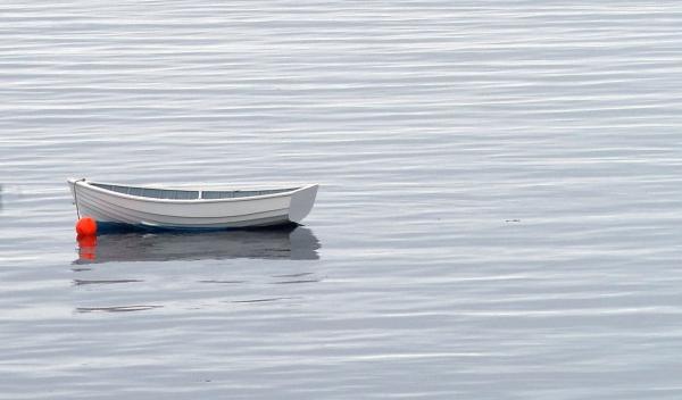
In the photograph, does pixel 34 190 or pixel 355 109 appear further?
pixel 355 109

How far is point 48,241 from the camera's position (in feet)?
185

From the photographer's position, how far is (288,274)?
5188cm

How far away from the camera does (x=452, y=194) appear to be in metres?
61.5

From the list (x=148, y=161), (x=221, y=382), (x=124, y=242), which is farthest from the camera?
(x=148, y=161)

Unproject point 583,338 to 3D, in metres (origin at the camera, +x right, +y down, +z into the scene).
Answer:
(5.90, 3.36, 43.66)

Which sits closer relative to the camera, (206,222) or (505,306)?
(505,306)

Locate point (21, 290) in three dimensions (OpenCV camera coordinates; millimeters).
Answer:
(-8876, 2507, 49844)

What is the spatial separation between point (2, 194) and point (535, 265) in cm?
2082

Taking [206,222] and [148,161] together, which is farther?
[148,161]

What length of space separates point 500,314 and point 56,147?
30.1 m

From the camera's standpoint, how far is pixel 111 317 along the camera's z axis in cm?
4700

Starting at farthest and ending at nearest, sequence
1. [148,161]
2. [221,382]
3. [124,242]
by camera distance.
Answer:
[148,161] → [124,242] → [221,382]

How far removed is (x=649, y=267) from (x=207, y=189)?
17.4 metres

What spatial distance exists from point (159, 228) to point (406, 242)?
857 cm

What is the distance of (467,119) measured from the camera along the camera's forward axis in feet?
247

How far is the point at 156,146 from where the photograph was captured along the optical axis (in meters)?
71.4

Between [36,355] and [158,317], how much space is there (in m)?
4.57

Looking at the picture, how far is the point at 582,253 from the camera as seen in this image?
5269 centimetres

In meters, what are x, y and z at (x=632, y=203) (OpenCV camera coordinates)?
(9.58, 0.13, 59.03)

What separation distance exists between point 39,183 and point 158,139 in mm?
9084

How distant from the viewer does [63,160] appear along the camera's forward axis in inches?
2697

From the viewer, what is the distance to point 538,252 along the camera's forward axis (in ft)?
174
